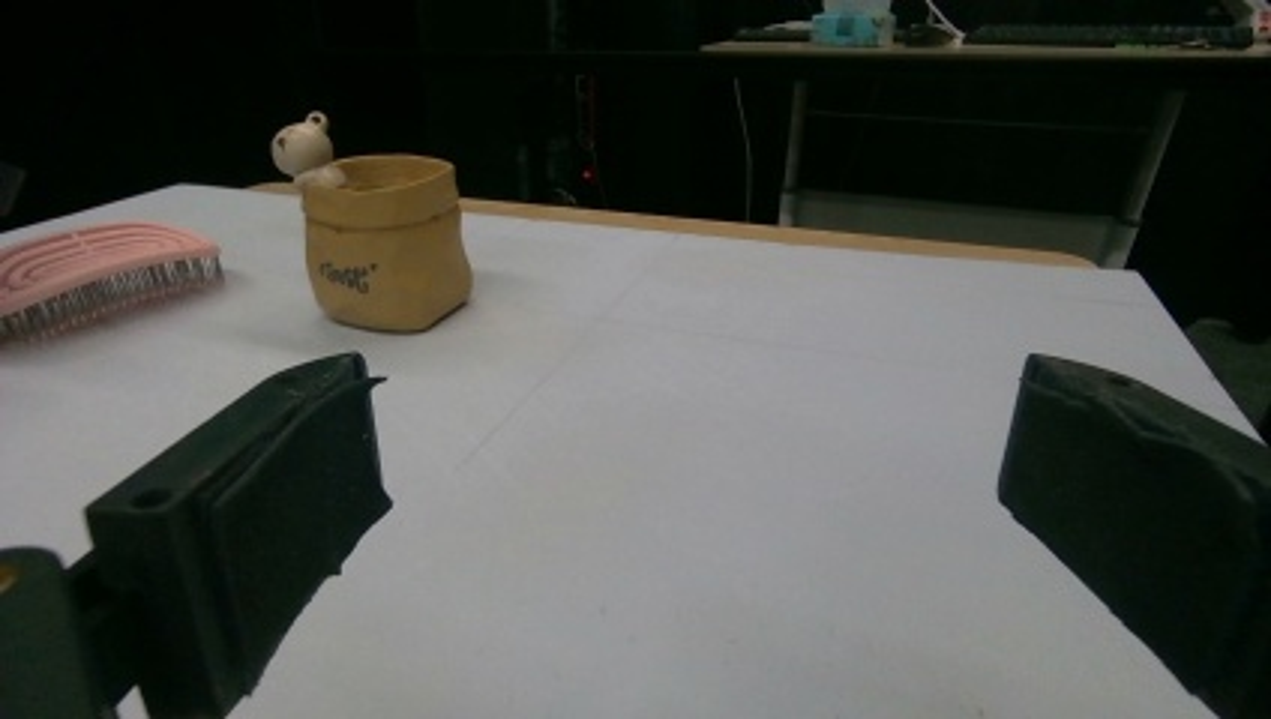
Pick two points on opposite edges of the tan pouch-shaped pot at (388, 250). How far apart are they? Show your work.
Actual size ≈ 7.8 cm
Edge pixels: (307, 241), (457, 197)
Size in the image = √((457 - 307)² + (241 - 197)²) = 156 px
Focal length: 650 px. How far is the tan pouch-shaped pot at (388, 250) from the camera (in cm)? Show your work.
Distance = focal length · actual size / size in the image = 650 · 7.8 / 156 = 32.5 cm
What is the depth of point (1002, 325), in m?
0.333
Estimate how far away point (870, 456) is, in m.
0.243
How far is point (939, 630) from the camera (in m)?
0.177
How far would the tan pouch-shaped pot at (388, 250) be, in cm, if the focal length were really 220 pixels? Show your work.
Distance = focal length · actual size / size in the image = 220 · 7.8 / 156 = 11.0 cm
